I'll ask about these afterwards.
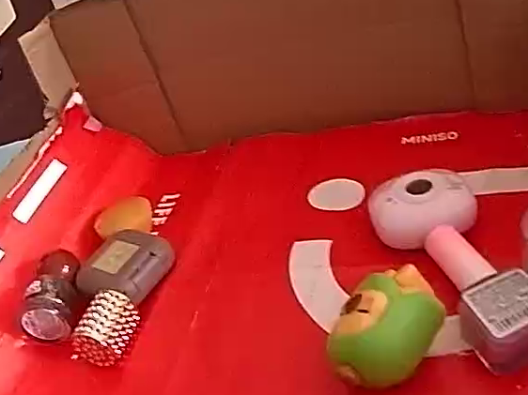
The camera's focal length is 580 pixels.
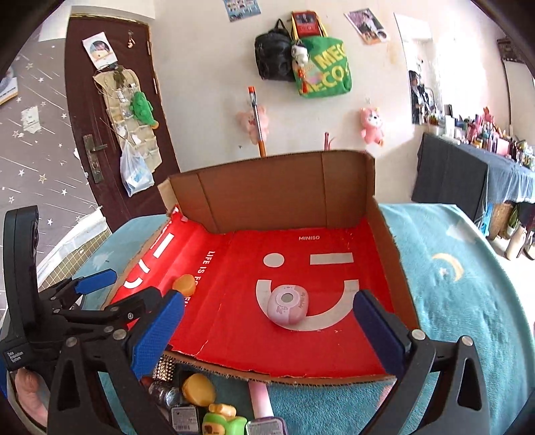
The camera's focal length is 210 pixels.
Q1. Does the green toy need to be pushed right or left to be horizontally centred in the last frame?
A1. right

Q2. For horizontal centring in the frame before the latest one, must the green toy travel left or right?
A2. left

